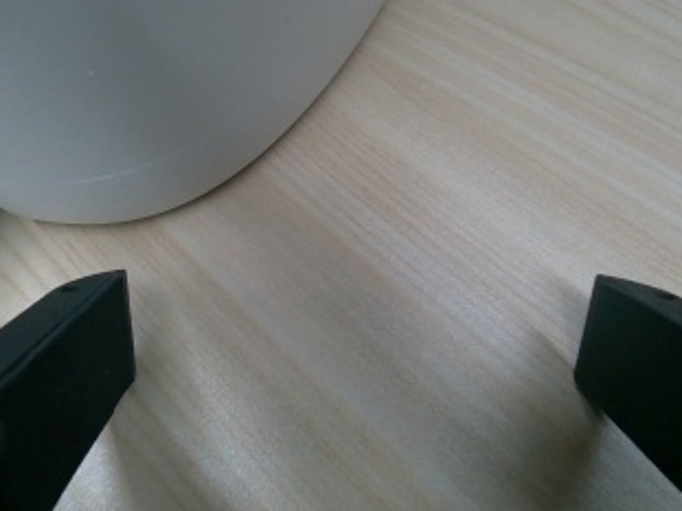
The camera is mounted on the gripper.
Operator: What's the distance from my viewpoint to the spot at (218, 481), in inches?
Robot: 3.5 in or so.
Operator: Check: the spot at (176, 259) nearer than 2.4 in to camera? (Y/N)
Robot: N
Operator: Any idea how far the spot at (42, 349) is from the spot at (218, 481), in inches?
Robot: Just about 1.9 in.
Operator: Please verify whether the lens is less than 10 in from the spot at (371, 95). (Y/N)
Robot: Y
Operator: Quick one: depth of the spot at (53, 334), in inches?
Robot: The spot at (53, 334) sits about 2.4 in away.
Operator: Verify: the spot at (42, 349) has smaller depth from the camera than the spot at (358, 71). (Y/N)
Robot: Y
